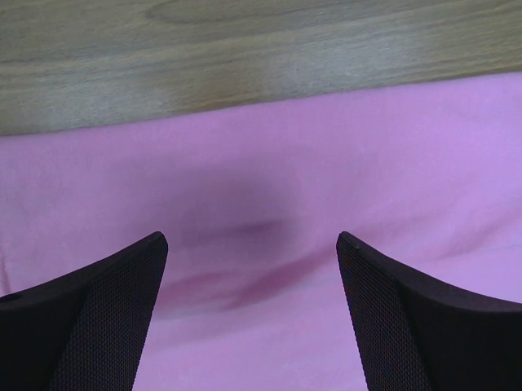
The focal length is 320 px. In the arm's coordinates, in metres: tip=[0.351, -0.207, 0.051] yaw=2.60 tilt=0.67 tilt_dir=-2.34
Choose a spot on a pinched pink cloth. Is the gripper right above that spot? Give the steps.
Pinched pink cloth: pixel (250, 189)
Going straight down, the gripper lands at: (242, 222)
Gap right in the image ≈ 0.005 m
Gap up in the image ≈ 0.019 m
Image right, in the arm's axes = (cos(yaw), sin(yaw)) = (cos(2.60), sin(2.60)) = (-0.857, 0.516)
Image up, in the arm's axes = (-sin(yaw), cos(yaw)) = (-0.516, -0.857)
Move = gap right · image right + gap up · image up = 0.005 · (-0.857, 0.516) + 0.019 · (-0.516, -0.857) = (-0.014, -0.014) m
New position = tip + move = (0.351, -0.207) + (-0.014, -0.014) = (0.337, -0.221) m
Distance to move = √((-0.014)² + (-0.014)²) = 0.01980 m
Lined up (within 0.02 m)? 0.01980 < 0.02, so yes
